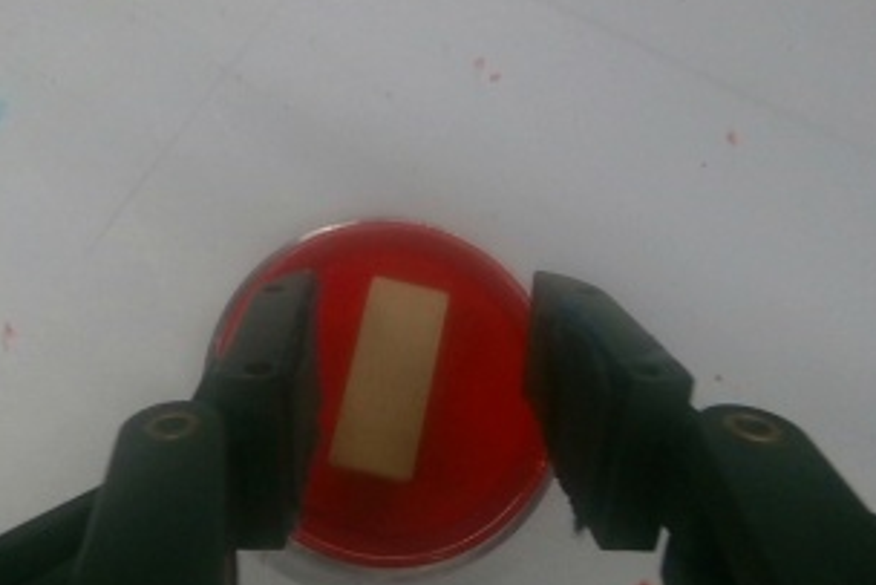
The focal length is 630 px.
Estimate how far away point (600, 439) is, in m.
0.078
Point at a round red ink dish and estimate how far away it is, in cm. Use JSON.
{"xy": [381, 523], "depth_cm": 12.7}
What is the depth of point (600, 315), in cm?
8.8
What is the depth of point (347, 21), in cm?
18.2
